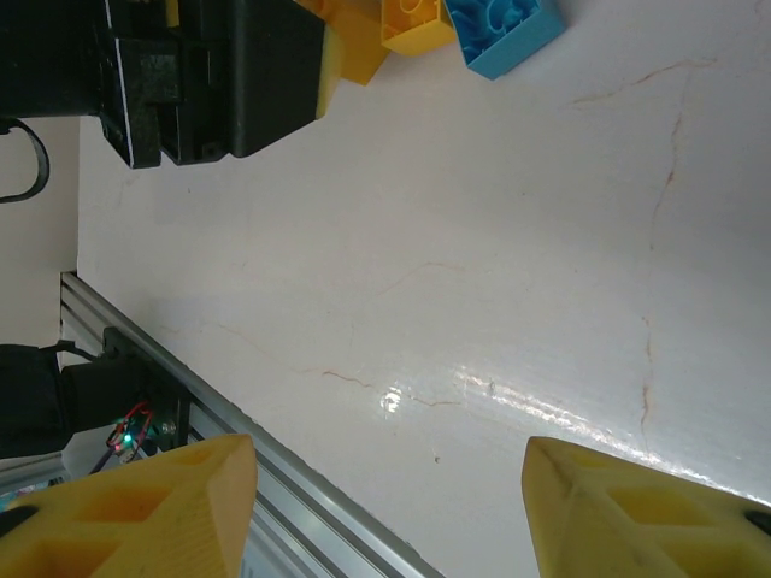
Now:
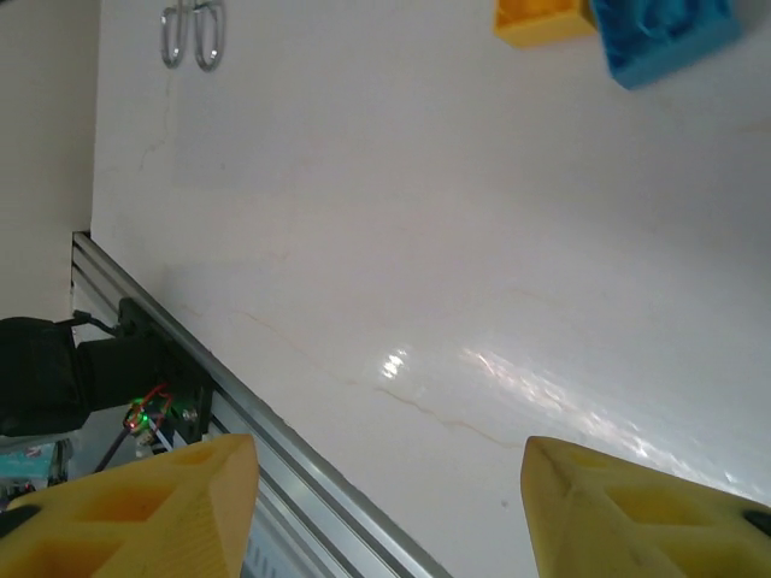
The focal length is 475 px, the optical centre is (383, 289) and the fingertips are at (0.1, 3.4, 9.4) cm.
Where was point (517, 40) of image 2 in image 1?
[402, 49]
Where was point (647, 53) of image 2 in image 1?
[493, 47]
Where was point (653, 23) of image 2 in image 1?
[500, 24]
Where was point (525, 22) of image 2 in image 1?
[405, 32]
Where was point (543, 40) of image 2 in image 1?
[425, 47]
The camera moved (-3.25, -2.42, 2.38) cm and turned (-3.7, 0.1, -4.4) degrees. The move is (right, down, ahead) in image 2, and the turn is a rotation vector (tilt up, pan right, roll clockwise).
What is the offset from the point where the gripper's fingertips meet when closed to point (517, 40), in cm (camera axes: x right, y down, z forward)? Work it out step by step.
Match in image 1: (402, 49)
Lens distortion: small
Without the rotation = (402, 49) rotated by (3.7, -0.1, 4.4) degrees = (422, 11)
Parallax in x = 422 − 517 = -95 px
Pixels from centre = 422 − 383 = 39 px
Depth = (focal length × move right − pixels from centre × move ahead) ÷ parallax = (475 × (-3.25) − 39 × 2.38) ÷ (-95) = (-1543.75 − 92.82) ÷ (-95) = -1636.57 ÷ (-95) = 17.2 cm
Right of the camera = (x − centre x) × depth ÷ focal length = (517 − 383) × 17.2 ÷ 475 = 4.9 cm
Down from the camera = (y − centre y) × depth ÷ focal length = (40 − 289) × 17.2 ÷ 475 = -9.0 cm
Offset = (right, down, depth) − fingertips = (4.9, -9.0, 17.2) − (0.1, 3.4, 9.4) = (4.8, -12.4, 7.8) cm
Between the fingers? no
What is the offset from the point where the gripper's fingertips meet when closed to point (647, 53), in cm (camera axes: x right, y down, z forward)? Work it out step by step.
Match in image 1: (493, 47)
Lens distortion: small
Without the rotation = (493, 47) rotated by (3.7, -0.1, 4.4) degrees = (516, 17)
Parallax in x = 516 − 647 = -131 px
Pixels from centre = 516 − 383 = 133 px
Depth = (focal length × move right − pixels from centre × move ahead) ÷ parallax = (475 × (-3.25) − 133 × 2.38) ÷ (-131) = (-1543.75 − 316.54) ÷ (-131) = -1860.29 ÷ (-131) = 14.2 cm
Right of the camera = (x − centre x) × depth ÷ focal length = (647 − 383) × 14.2 ÷ 475 = 7.9 cm
Down from the camera = (y − centre y) × depth ÷ focal length = (53 − 289) × 14.2 ÷ 475 = -7.1 cm
Offset = (right, down, depth) − fingertips = (7.9, -7.1, 14.2) − (0.1, 3.4, 9.4) = (7.8, -10.5, 4.8) cm
Between the fingers? no
